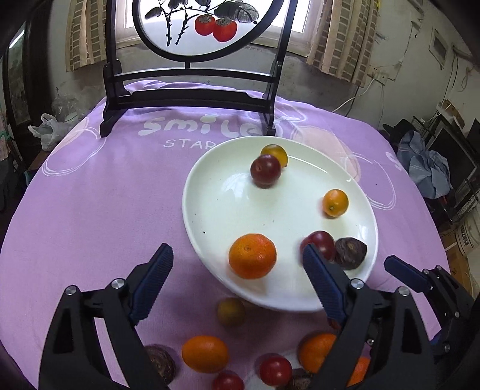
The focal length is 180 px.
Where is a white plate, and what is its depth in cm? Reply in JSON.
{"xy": [210, 215], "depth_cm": 20.8}
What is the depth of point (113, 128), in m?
0.309
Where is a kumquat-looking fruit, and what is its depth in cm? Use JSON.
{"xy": [335, 202], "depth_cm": 21.2}
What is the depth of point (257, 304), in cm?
13.1
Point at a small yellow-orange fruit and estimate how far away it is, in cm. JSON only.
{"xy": [274, 153], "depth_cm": 25.3}
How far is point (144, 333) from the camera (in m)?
0.123
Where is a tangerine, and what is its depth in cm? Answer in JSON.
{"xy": [251, 255], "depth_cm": 15.2}
